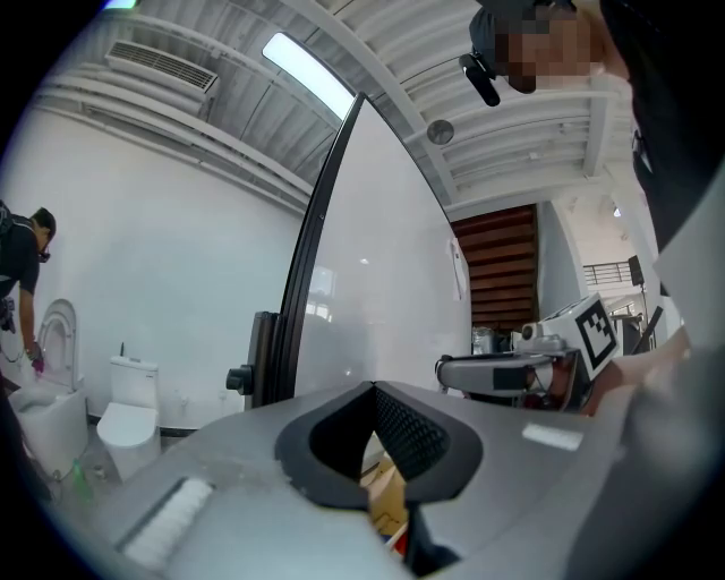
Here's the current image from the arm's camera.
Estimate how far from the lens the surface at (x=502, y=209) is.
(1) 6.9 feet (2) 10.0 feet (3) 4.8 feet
3

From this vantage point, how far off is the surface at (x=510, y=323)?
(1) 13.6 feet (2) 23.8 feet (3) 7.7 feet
3

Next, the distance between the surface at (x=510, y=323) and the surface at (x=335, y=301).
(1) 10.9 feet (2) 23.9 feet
1

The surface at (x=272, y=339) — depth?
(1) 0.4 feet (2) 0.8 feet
1

